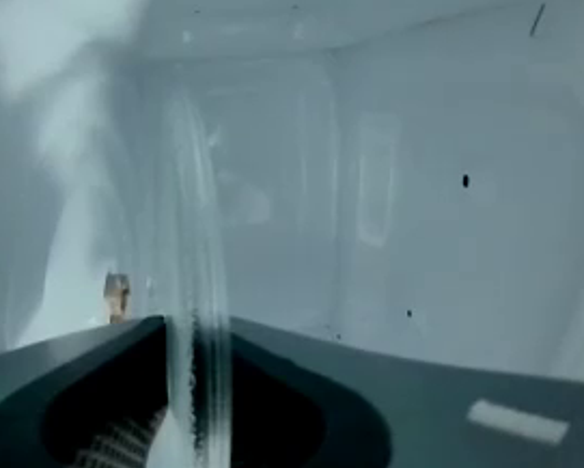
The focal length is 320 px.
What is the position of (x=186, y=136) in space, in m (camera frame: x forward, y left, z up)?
(0.251, 0.085, 0.080)

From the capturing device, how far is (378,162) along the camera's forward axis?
0.879ft

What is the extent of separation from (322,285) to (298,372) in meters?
0.263

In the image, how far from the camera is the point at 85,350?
77 millimetres

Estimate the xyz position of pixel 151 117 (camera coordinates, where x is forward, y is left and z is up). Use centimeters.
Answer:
(23.5, 11.1, 9.4)

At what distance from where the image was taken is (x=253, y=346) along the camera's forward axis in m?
0.091

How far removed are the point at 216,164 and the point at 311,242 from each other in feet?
0.387

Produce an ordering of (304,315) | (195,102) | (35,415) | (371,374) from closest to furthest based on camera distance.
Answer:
(35,415), (371,374), (195,102), (304,315)

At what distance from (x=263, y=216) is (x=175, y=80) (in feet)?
0.473

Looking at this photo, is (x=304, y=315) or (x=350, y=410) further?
(x=304, y=315)

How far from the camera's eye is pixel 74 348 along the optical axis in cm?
7.7

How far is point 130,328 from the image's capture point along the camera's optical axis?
0.305 feet

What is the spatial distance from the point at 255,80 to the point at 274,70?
0.74 inches

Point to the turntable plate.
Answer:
[195,244]

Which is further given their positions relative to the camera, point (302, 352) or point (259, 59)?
point (259, 59)

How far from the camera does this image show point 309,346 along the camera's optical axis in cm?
9.1

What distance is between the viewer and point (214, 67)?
237mm

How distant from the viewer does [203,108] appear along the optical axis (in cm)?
24.8
